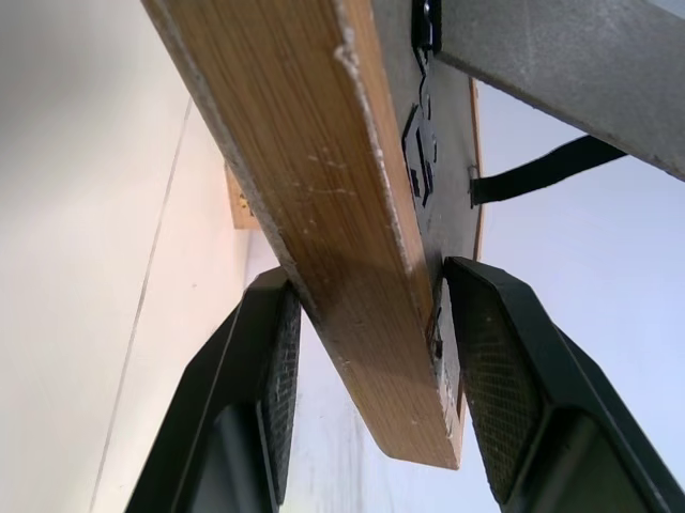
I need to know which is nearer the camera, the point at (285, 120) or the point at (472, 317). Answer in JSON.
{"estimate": "point at (285, 120)"}
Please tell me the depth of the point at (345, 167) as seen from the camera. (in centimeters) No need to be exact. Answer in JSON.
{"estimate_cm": 6}
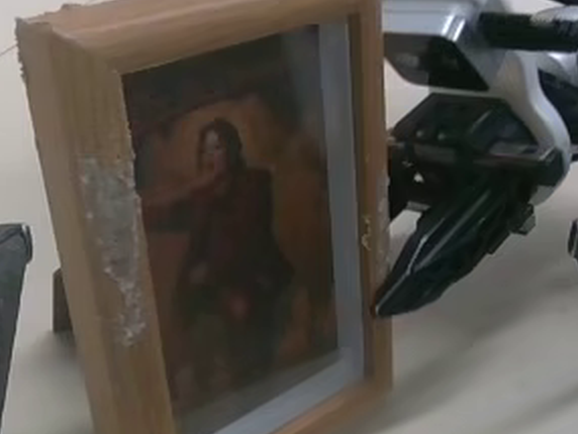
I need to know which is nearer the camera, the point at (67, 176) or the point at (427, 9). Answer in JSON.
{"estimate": "point at (67, 176)"}
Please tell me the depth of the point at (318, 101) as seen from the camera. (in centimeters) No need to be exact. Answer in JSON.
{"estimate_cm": 25}
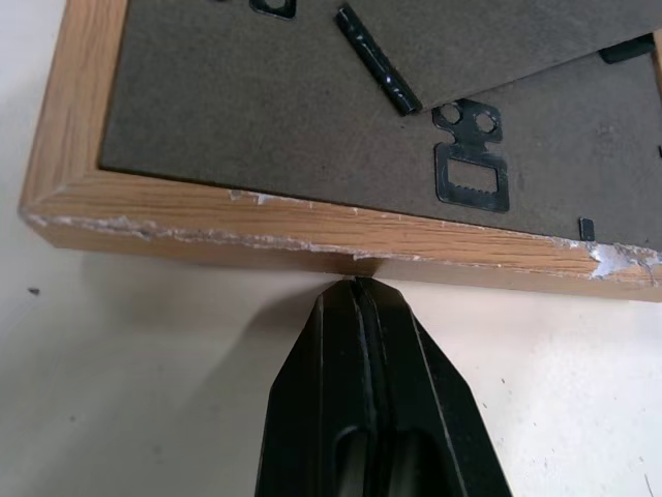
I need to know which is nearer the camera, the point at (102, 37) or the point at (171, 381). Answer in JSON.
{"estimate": "point at (102, 37)"}
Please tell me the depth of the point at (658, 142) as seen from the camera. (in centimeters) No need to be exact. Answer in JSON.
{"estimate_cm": 13}
